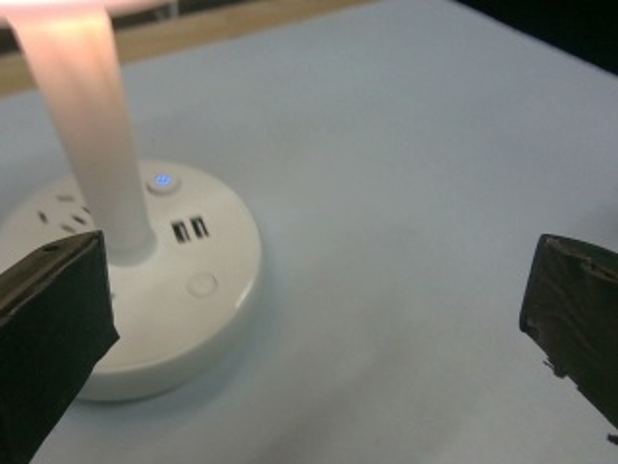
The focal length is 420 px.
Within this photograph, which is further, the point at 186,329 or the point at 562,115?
the point at 562,115

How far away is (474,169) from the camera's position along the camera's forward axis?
29.6 cm

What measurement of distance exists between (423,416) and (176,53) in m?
0.321

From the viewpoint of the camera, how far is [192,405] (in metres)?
0.166

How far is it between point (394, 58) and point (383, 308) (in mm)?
266

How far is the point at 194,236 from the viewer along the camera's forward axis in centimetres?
18.4

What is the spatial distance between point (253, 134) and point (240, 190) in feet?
0.184

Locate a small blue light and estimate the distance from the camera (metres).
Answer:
[163, 180], 0.201 metres

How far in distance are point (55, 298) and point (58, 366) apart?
0.012 metres

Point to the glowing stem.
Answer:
(89, 124)

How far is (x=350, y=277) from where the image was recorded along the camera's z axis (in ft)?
0.722

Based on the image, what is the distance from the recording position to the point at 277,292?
20.7cm

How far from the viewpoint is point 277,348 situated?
18.7 centimetres

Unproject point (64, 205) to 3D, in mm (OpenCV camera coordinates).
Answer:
(-112, -12, 183)

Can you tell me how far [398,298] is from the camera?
21.6 cm

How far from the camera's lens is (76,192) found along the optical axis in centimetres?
19.0

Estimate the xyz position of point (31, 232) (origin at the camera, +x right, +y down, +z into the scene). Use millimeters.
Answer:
(-120, 0, 171)

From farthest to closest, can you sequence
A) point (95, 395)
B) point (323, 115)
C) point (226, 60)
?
point (226, 60)
point (323, 115)
point (95, 395)

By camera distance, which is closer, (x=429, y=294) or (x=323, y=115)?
(x=429, y=294)
